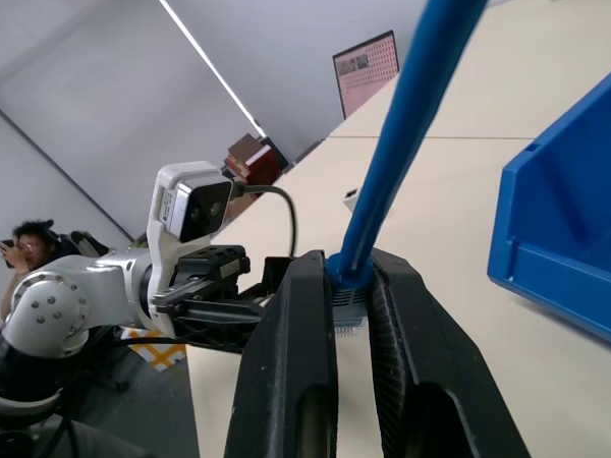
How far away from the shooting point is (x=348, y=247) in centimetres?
7.8

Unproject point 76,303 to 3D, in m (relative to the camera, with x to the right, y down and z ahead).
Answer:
(-0.156, 0.051, 0.272)

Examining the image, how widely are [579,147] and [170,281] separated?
24.0 centimetres

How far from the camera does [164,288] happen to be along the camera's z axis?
24.4 cm

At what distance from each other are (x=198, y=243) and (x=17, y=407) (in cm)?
18.6

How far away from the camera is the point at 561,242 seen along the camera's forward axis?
0.715 feet

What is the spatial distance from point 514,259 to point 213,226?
6.97 inches

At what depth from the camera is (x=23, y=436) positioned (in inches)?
11.60

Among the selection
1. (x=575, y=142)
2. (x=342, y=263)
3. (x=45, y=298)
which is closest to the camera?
(x=342, y=263)

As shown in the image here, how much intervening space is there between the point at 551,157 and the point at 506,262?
0.057 m

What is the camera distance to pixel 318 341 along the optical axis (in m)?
0.063

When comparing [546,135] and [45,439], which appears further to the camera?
[45,439]

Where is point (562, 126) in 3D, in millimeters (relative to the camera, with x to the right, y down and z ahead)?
(130, -52, 203)

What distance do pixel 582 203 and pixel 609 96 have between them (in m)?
0.056

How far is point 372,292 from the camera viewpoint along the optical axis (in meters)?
0.087

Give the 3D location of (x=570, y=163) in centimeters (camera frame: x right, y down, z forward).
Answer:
(13.7, -3.4, 20.7)

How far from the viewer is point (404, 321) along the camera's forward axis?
2.66 inches

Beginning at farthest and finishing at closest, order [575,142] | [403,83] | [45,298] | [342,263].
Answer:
1. [45,298]
2. [575,142]
3. [342,263]
4. [403,83]

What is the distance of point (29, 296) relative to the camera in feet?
0.861

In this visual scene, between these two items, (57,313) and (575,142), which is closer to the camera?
(575,142)

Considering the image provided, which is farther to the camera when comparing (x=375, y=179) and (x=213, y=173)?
(x=213, y=173)

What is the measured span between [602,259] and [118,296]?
0.296m

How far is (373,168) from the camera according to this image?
2.58 inches
